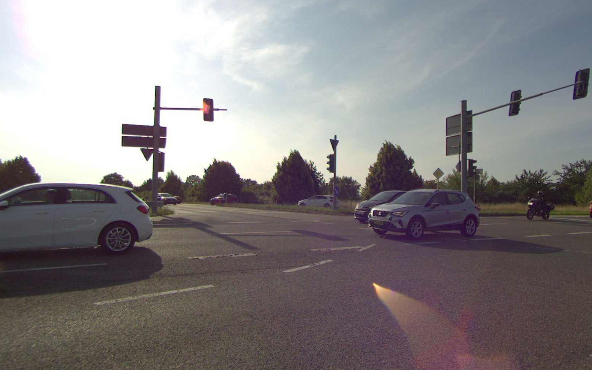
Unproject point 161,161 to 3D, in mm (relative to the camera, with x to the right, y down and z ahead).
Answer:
(-8145, -1360, 22214)

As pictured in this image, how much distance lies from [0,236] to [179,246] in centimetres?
326

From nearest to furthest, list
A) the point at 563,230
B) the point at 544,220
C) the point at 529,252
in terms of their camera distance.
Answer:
the point at 529,252 → the point at 563,230 → the point at 544,220

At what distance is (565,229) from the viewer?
592 inches

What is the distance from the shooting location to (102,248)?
7866 mm

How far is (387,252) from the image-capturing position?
339 inches

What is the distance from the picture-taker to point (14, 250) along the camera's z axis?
265 inches

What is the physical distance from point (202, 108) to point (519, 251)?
18.9 m

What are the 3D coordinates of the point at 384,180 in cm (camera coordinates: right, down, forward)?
(983, -49, 4165)

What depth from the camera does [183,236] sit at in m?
10.0

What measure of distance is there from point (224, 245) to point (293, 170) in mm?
42786

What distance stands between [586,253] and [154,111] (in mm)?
20753

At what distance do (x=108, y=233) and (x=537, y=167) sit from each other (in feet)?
245

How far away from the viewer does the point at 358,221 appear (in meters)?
15.8

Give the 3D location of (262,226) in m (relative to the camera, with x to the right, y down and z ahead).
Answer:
(-1.21, 1.42, 13.22)

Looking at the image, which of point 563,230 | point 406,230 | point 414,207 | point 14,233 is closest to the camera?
point 14,233

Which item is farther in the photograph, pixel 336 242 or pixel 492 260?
pixel 336 242

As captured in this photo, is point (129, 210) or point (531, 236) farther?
point (531, 236)

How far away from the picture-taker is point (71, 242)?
7147 mm

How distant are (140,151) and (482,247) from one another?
18888 mm

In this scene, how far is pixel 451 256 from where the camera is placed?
27.4ft

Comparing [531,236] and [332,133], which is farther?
[332,133]

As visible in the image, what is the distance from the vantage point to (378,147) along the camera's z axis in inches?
1767
